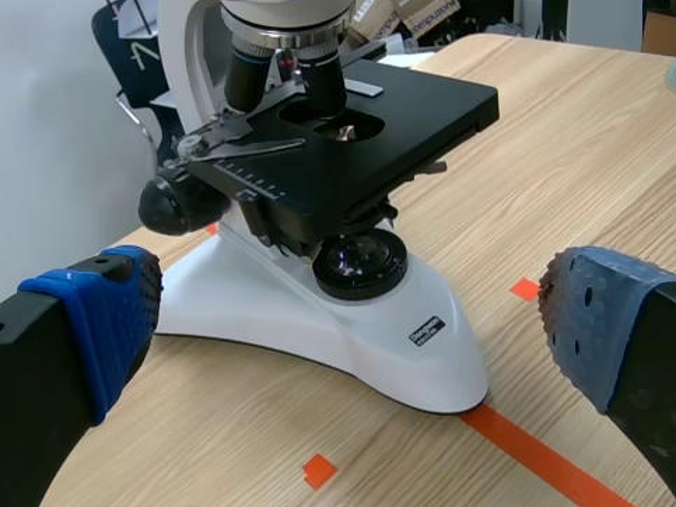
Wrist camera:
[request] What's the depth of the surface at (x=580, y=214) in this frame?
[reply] 494 mm.
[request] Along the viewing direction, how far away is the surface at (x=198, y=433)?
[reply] 390 mm.
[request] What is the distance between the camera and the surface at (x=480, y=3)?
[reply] 2225 mm.
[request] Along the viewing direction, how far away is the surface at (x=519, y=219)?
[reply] 507 mm.
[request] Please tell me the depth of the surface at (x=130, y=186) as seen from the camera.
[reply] 1552 mm.
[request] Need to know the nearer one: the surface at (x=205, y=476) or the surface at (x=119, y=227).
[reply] The surface at (x=205, y=476).
